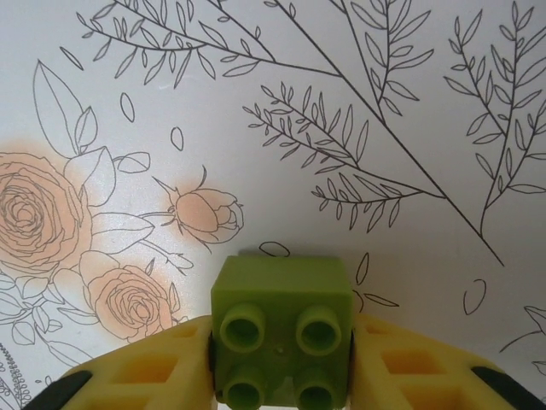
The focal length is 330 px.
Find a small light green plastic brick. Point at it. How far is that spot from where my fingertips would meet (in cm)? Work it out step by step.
Where the fingertips would meet: pixel (279, 331), depth ≈ 9.3 cm
Small light green plastic brick: pixel (283, 313), depth ≈ 7.5 cm
Ahead = object depth - fingertip depth = 7.5 - 9.3 = -1.8 cm
Right of the fingertips ≈ 0.1 cm
Down from the fingertips ≈ -1.1 cm
Straight-line distance = √(ahead² + right² + down²) = √((-1.8)² + 0.1² + (-1.1)²) = 2.1 cm
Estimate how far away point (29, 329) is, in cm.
11.0
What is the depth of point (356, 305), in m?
0.094
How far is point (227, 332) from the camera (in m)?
0.074
